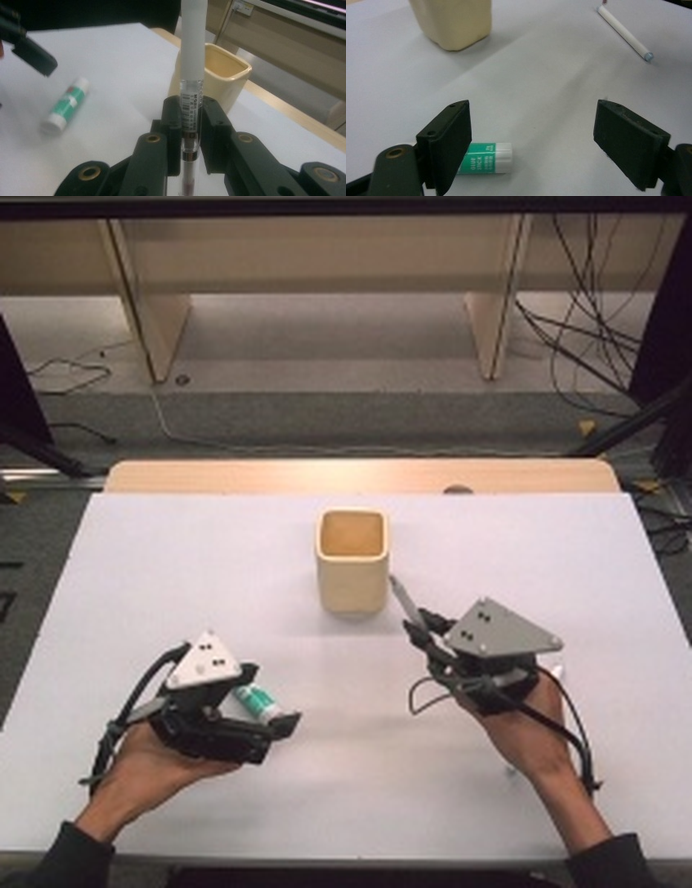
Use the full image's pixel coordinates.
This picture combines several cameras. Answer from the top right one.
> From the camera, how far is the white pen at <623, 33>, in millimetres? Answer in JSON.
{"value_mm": 296}
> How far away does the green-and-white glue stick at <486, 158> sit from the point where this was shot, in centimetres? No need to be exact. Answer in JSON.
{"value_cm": 14}
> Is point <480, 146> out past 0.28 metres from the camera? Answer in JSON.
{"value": false}
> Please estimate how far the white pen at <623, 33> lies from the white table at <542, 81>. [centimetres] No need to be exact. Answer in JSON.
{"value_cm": 19}
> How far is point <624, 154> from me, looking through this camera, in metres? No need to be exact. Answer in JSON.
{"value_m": 0.08}
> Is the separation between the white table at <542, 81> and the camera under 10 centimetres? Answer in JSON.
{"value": false}
